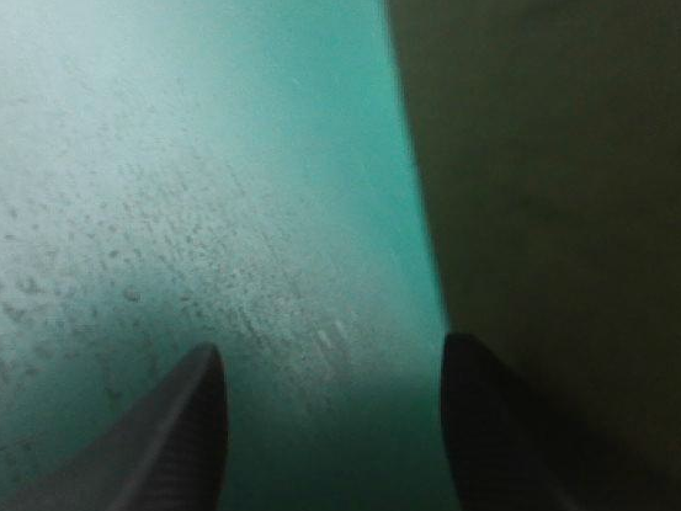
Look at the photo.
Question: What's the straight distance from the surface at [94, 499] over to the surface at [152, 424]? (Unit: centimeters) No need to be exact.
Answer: around 2 centimeters

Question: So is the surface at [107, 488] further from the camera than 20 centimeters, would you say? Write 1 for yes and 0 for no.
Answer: 0

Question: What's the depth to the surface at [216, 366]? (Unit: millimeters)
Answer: around 110 millimeters

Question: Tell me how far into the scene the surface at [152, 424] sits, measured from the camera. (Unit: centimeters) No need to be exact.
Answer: around 9 centimeters

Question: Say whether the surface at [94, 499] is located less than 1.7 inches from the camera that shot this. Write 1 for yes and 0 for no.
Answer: 0

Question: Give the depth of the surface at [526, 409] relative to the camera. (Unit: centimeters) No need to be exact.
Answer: around 9 centimeters

